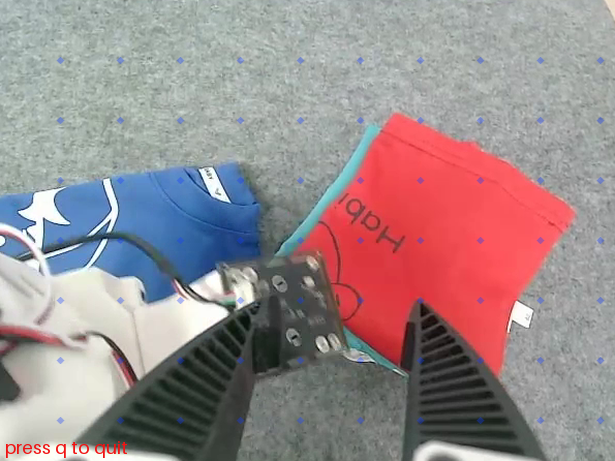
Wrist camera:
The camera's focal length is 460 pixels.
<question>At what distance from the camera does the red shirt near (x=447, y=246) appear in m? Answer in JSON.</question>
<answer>{"estimate_m": 0.319}</answer>
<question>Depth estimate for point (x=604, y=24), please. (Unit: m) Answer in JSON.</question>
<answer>{"estimate_m": 0.492}</answer>
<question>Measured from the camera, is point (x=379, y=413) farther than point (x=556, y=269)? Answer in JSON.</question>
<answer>{"estimate": false}</answer>
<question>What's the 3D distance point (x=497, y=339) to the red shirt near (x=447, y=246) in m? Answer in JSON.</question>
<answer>{"estimate_m": 0.069}</answer>
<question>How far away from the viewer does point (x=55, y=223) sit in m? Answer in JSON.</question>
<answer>{"estimate_m": 0.327}</answer>
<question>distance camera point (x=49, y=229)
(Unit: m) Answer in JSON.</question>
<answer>{"estimate_m": 0.325}</answer>
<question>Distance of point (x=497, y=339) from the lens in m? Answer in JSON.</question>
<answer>{"estimate_m": 0.285}</answer>
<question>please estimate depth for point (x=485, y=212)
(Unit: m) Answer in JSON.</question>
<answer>{"estimate_m": 0.325}</answer>
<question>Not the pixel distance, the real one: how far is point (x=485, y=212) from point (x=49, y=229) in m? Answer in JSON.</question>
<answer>{"estimate_m": 0.303}</answer>
